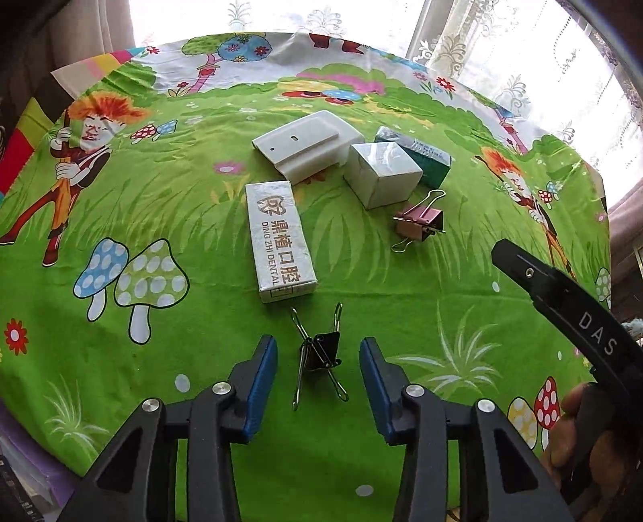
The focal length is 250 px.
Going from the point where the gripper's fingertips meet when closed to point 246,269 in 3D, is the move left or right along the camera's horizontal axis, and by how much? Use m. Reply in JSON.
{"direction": "left", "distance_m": 0.042}

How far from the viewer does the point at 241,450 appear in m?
0.099

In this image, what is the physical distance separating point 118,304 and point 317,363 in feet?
0.419

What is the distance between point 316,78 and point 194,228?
336mm

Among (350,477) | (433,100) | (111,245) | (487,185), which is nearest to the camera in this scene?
(350,477)

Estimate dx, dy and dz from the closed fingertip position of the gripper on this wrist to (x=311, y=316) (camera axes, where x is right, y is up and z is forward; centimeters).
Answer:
(-0.3, 1.3, 0.6)

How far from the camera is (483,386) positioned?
0.426ft

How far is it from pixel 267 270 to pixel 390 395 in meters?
0.085

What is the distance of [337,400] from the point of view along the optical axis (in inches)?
4.66

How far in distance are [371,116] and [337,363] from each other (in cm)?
28.9

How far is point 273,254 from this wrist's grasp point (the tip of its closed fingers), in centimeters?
5.3

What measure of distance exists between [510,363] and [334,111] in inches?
12.46

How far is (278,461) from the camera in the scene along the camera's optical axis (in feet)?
0.326

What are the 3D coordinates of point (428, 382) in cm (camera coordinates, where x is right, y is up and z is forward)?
(6.6, -6.3, 12.8)

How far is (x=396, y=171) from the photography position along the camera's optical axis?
15.4 centimetres

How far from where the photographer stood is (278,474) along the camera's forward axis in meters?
0.096

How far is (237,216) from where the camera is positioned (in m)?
0.159

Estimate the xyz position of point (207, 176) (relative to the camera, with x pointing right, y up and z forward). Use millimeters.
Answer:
(-88, 80, 172)

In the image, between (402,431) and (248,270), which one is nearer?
(402,431)

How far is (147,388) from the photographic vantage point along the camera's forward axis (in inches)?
4.02

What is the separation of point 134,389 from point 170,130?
0.253 metres

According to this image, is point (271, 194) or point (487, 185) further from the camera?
point (487, 185)

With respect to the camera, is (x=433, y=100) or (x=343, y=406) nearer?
(x=343, y=406)

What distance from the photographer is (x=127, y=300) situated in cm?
12.1

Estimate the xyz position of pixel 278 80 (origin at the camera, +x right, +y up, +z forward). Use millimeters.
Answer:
(-60, 302, 286)

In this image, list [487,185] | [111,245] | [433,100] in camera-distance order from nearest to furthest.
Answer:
[111,245] → [487,185] → [433,100]

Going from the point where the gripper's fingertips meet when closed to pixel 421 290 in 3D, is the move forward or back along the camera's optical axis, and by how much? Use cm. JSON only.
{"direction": "forward", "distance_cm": 2.4}
